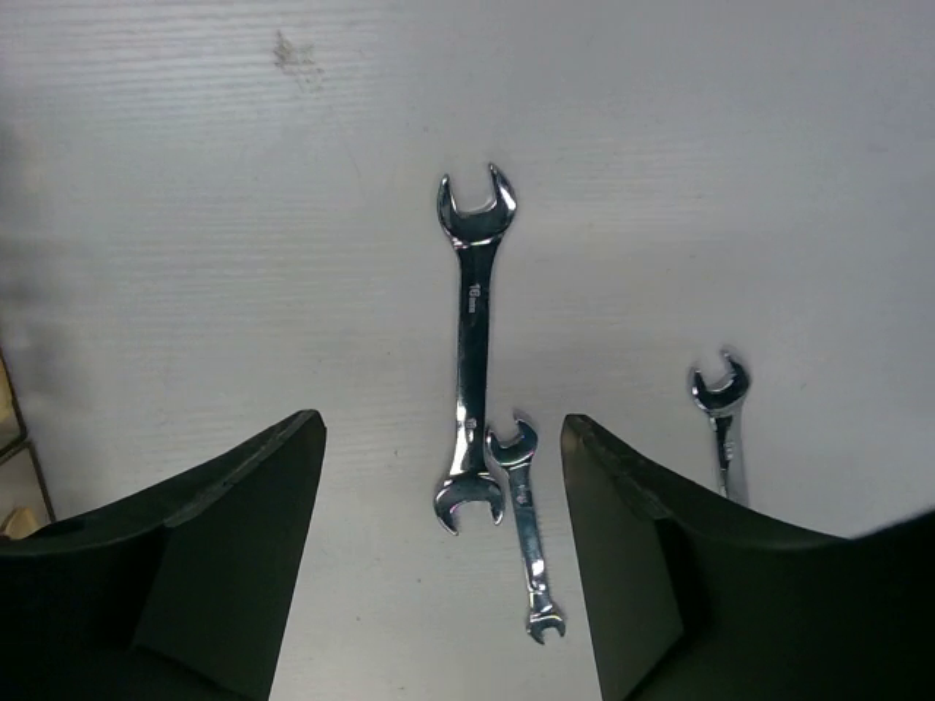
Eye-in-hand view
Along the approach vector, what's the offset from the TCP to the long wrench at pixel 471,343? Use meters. 0.09
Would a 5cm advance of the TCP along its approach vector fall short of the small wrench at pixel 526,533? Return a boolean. False
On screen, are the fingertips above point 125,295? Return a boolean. False
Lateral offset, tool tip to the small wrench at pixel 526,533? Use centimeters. right 4
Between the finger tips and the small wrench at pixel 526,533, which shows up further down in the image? The small wrench at pixel 526,533
